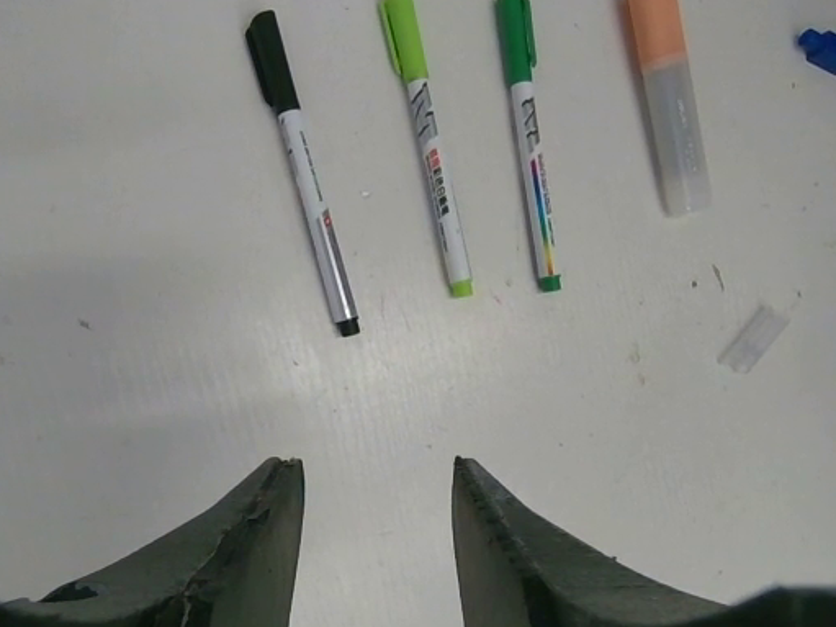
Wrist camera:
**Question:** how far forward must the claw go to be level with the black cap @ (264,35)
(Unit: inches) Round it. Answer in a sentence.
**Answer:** Counting only the direction the gripper points, the black cap @ (264,35) is ahead of the jaw tips by 8 inches.

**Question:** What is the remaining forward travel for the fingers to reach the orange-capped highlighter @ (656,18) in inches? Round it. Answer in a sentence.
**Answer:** The approach-axis offset between the TCP and the orange-capped highlighter @ (656,18) is 10 inches.

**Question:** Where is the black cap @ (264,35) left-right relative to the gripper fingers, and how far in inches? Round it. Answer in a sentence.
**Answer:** Lining my fingers up with the black cap @ (264,35) takes a sideways move of 2 inches to the left.

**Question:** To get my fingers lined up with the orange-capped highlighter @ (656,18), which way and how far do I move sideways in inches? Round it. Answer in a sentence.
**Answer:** Measured sideways from the fingers, the position of the orange-capped highlighter @ (656,18) is 5 inches to the right.

